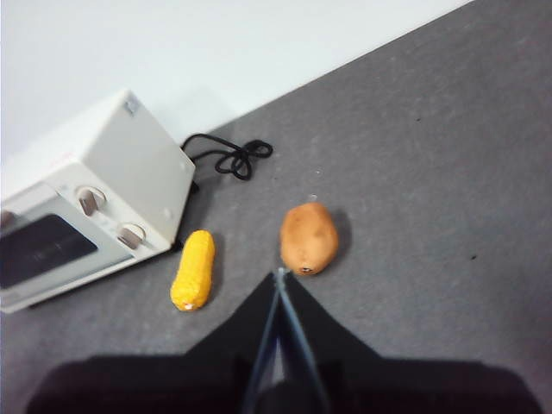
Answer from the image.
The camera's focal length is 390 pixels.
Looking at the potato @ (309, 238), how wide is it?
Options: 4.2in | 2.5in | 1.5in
2.5in
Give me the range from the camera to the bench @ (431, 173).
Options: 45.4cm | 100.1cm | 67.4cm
45.4cm
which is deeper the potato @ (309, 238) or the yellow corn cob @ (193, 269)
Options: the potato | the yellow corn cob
the yellow corn cob
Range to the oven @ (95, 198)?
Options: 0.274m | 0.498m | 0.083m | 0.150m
0.498m
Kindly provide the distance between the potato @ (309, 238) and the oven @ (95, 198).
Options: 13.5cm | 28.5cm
28.5cm
